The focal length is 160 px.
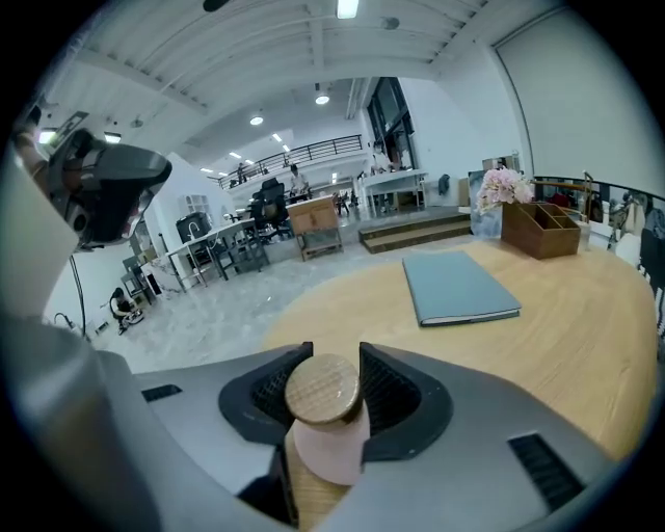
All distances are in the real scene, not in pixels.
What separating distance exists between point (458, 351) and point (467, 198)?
3085mm

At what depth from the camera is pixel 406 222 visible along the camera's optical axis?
2133mm

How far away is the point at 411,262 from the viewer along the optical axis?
32.8 centimetres

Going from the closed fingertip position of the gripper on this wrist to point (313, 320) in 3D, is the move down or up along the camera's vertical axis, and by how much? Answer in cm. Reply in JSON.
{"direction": "down", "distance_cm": 3.8}

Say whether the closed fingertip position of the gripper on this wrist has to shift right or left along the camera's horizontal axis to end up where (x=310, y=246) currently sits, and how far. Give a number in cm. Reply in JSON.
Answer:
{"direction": "left", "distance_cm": 40.1}

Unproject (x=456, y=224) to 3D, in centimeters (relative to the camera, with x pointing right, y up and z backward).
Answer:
(174.5, 61.1, -191.1)

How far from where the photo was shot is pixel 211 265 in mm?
2513

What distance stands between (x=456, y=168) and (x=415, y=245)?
191.4 cm

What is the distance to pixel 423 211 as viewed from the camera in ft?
7.760

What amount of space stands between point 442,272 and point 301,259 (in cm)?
221.2

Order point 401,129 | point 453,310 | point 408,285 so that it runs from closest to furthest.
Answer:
point 453,310 → point 408,285 → point 401,129

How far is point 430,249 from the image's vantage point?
1.576 meters

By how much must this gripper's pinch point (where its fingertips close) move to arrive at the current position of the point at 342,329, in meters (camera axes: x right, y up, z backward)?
(0.015, -0.039, -0.113)

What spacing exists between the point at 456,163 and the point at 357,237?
89.34 inches

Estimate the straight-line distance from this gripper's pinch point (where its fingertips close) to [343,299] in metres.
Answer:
0.183

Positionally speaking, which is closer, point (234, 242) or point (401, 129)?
point (234, 242)

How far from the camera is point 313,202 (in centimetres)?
189.0

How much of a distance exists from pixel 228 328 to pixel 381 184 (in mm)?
3314

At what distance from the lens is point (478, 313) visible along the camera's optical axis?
154 mm

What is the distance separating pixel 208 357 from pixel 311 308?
1.117 metres

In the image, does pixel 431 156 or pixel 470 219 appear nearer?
pixel 470 219

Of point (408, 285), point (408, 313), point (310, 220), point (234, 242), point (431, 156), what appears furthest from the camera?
point (431, 156)

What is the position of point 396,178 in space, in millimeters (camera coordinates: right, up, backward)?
(1123, 1670, -2609)

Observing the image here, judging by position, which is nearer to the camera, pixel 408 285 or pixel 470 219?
pixel 408 285

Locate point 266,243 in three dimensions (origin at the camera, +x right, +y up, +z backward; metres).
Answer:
(-1.225, 0.406, -2.583)

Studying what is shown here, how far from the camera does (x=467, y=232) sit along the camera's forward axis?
1.749 meters

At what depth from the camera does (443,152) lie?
2260 mm
